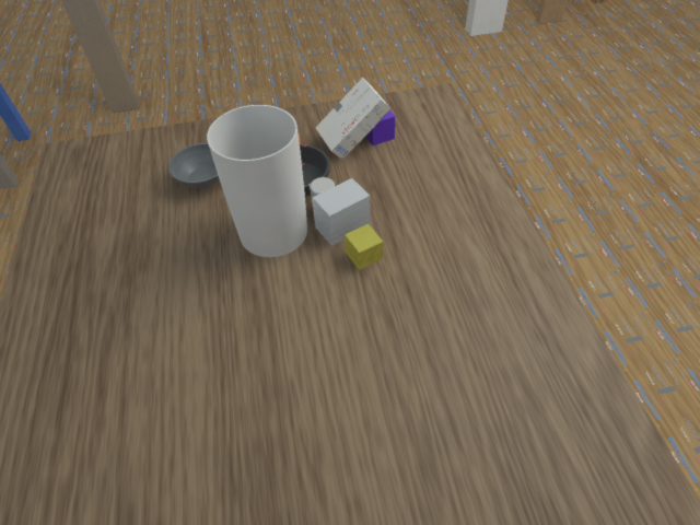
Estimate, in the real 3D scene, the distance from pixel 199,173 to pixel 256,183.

11 in

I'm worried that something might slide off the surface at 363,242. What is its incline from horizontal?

1°

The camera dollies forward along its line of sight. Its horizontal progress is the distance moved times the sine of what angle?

39°

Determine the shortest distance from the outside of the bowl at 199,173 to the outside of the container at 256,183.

3 in

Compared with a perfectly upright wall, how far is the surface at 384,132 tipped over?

0°

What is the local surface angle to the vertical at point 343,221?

0°

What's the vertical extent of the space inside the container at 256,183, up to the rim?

7 in

